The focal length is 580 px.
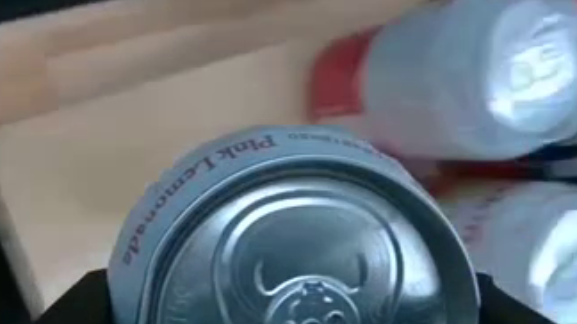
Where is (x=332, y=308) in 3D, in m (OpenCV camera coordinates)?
(0.007, 0.023, 0.087)

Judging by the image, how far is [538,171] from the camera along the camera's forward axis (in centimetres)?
26.5

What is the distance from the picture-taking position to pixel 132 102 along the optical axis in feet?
0.91

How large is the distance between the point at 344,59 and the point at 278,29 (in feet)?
0.17

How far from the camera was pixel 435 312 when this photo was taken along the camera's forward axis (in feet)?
0.29

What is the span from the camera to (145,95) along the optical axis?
0.28m

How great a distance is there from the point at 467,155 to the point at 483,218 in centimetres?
2.6

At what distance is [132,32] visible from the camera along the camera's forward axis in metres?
0.31

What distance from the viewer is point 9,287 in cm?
25.7

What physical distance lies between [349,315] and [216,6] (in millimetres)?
277

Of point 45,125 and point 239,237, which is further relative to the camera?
point 45,125

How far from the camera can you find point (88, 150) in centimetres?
26.7

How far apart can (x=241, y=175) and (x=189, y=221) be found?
10mm

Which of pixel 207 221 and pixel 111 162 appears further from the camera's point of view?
pixel 111 162

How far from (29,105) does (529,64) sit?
22.2 cm

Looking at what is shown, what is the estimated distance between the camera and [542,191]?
23.7 centimetres

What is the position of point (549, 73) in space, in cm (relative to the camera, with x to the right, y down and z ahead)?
(9.7, -3.2, 22.6)

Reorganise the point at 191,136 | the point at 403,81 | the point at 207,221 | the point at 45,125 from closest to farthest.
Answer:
1. the point at 207,221
2. the point at 403,81
3. the point at 45,125
4. the point at 191,136

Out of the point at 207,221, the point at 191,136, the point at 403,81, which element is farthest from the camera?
the point at 191,136

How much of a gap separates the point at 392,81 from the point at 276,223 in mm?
162

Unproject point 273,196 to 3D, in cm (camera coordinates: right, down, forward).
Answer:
(-0.2, 0.5, 8.5)

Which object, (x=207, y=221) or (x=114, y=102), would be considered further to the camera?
(x=114, y=102)

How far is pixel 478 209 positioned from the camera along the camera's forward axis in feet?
0.78
